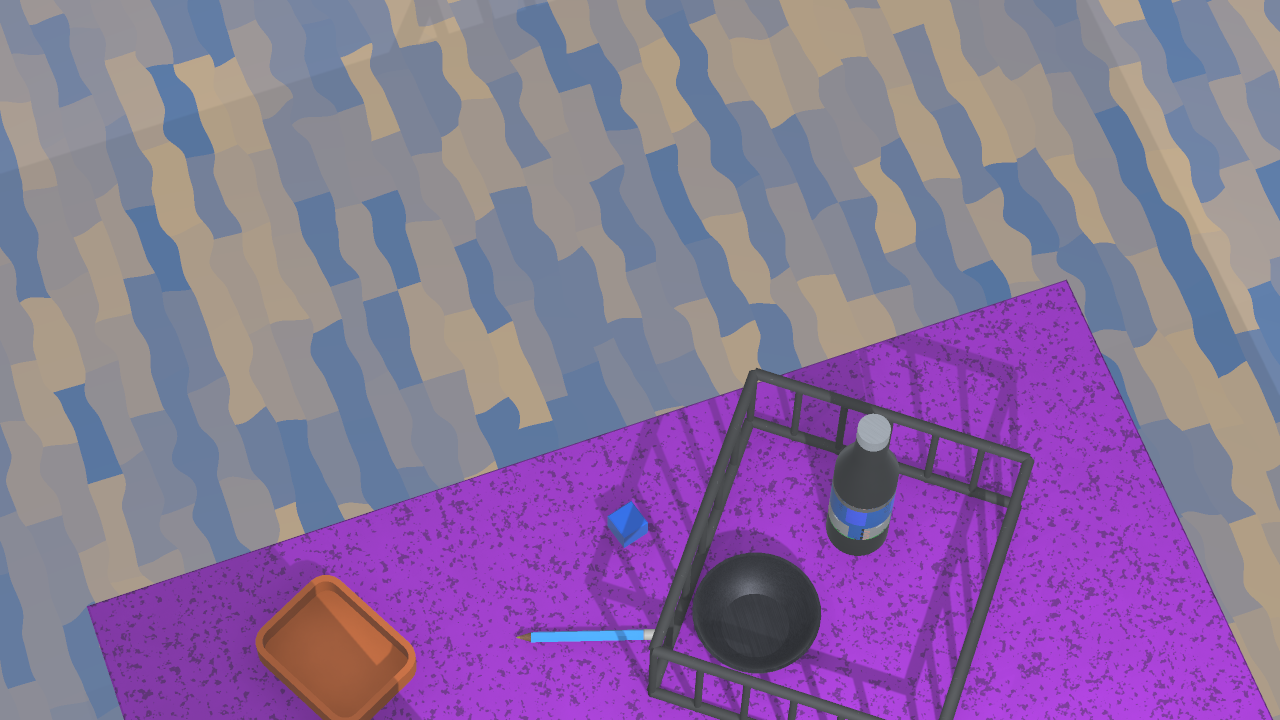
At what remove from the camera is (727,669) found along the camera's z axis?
3.280 metres

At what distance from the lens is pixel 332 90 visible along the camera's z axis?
14.732 feet

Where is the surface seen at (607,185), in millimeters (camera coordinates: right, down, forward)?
(-40, -214, 4438)

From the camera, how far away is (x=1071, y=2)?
4.558m

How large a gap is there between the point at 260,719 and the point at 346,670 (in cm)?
9.2

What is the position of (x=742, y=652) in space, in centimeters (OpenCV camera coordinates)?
(9.7, 27.6, 341.1)

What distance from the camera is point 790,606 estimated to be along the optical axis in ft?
11.245

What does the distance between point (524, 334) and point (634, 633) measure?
99.1 cm

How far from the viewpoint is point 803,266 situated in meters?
4.395

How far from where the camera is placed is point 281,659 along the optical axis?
3.404 meters

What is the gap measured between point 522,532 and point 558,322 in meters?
0.918

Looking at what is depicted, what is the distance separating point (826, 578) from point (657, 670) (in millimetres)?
190

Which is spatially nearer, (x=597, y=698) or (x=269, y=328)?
(x=597, y=698)

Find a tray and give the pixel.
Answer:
[336, 652]

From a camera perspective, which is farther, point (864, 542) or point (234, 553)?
point (234, 553)

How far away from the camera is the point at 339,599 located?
135.05 inches

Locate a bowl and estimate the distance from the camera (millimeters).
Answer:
(756,612), 3429 millimeters

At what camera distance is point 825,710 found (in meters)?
3.266
